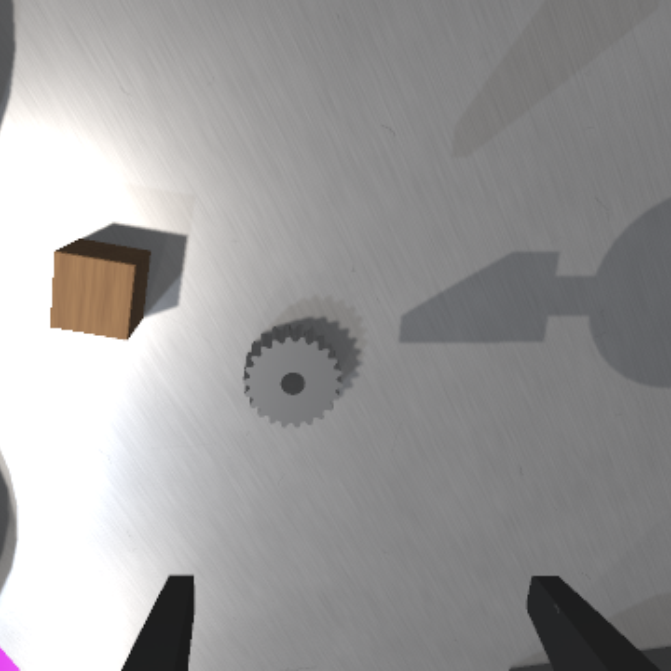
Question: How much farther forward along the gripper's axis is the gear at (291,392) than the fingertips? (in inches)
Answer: 4.3 in

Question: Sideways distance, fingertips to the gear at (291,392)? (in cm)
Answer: Left by 1.1 cm

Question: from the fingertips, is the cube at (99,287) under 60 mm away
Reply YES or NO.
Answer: NO

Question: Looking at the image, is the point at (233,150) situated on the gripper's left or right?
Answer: Left

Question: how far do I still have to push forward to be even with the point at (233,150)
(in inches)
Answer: 4.9 in

